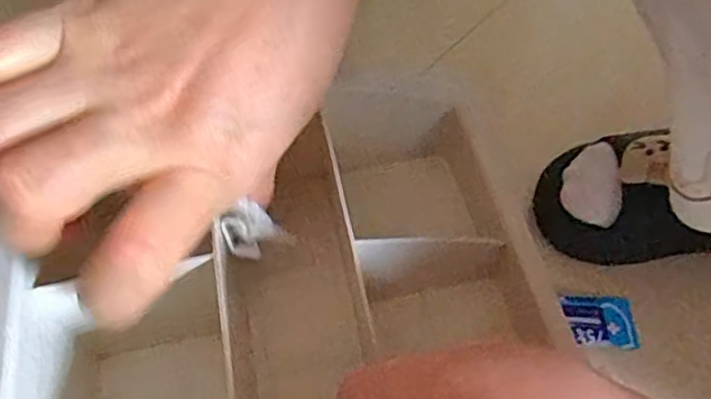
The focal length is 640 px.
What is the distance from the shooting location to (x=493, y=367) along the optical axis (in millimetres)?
172

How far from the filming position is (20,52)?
191 mm

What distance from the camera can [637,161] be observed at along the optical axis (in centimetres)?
52.2

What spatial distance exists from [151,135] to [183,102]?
0.046 ft

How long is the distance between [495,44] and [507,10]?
0.182 feet

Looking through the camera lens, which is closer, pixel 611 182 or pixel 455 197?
pixel 455 197

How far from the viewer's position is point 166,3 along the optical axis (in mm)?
199

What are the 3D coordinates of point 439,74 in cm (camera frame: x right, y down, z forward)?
(8.9, -13.3, 68.4)

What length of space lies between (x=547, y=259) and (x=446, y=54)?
9.72 inches

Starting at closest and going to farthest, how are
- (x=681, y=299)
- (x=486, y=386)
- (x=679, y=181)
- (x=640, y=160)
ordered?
(x=486, y=386) < (x=679, y=181) < (x=640, y=160) < (x=681, y=299)

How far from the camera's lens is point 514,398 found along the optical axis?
0.542ft

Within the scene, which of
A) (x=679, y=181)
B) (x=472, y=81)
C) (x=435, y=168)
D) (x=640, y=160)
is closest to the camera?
(x=435, y=168)

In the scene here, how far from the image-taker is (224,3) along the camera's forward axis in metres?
0.201

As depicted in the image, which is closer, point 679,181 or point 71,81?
point 71,81

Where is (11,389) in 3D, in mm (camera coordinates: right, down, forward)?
(-107, 59, 199)

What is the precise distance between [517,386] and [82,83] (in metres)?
0.152

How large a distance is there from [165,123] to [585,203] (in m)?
0.425

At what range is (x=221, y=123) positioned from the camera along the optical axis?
20.1 centimetres

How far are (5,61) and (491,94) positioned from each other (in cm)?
55.2

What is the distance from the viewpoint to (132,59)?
196 millimetres

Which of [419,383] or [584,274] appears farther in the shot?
[584,274]

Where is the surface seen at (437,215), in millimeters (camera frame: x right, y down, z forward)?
(42, 8, 326)

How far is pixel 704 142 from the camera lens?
392 mm
